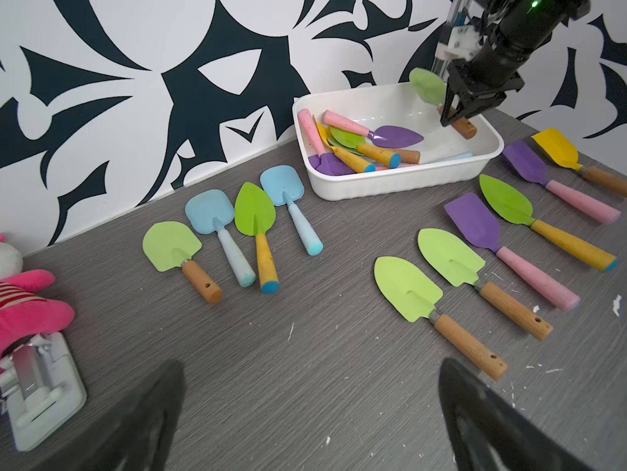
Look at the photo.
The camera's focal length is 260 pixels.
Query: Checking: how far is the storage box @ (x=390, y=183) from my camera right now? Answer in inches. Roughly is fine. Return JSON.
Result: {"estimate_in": 18}
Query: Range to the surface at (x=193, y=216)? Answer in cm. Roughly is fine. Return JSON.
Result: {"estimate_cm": 44}
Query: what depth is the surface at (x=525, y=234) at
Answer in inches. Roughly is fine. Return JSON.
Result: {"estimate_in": 17}
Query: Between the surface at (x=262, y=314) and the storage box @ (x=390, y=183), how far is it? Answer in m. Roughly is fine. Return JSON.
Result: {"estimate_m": 0.28}
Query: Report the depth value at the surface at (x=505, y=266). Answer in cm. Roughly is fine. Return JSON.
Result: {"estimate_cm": 41}
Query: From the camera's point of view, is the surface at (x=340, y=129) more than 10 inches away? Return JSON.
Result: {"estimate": true}
